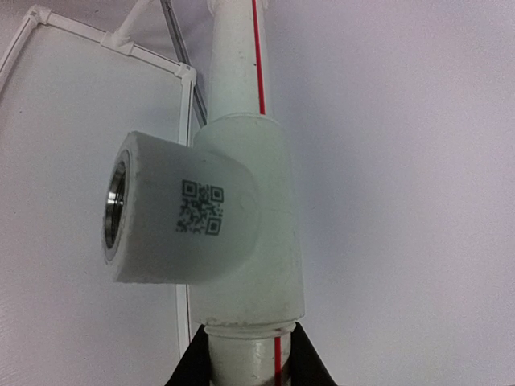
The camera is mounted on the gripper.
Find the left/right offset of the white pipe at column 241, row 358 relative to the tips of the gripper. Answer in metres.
Left: 0.005 m.
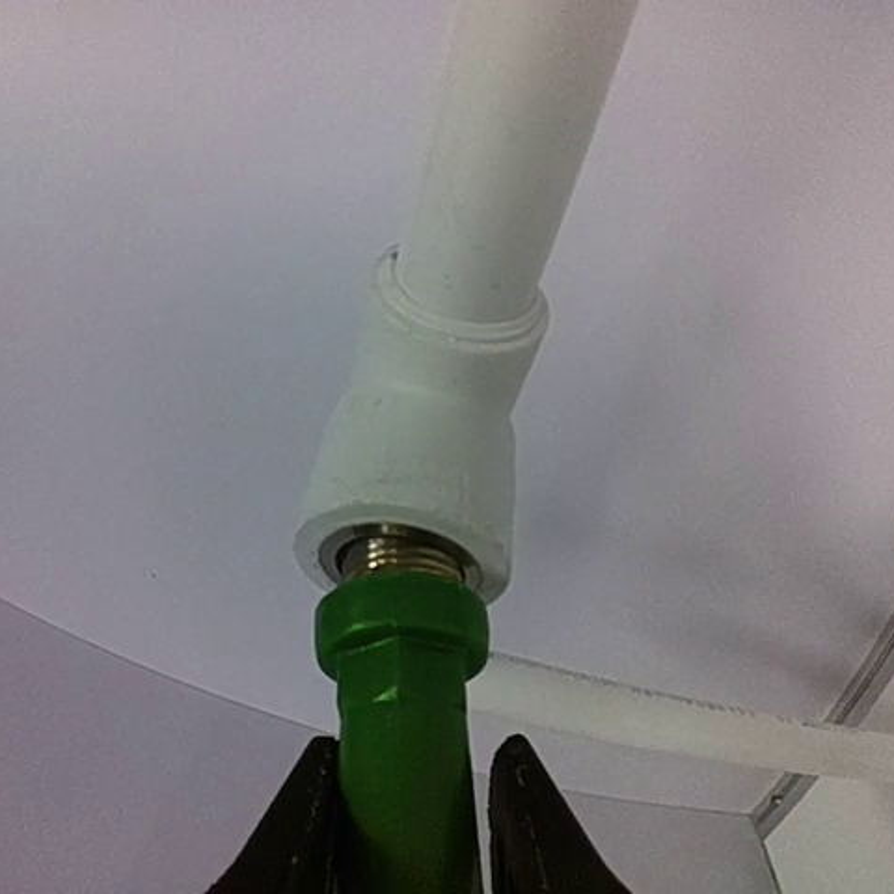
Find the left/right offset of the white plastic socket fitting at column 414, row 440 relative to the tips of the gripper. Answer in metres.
Left: 0.002 m.
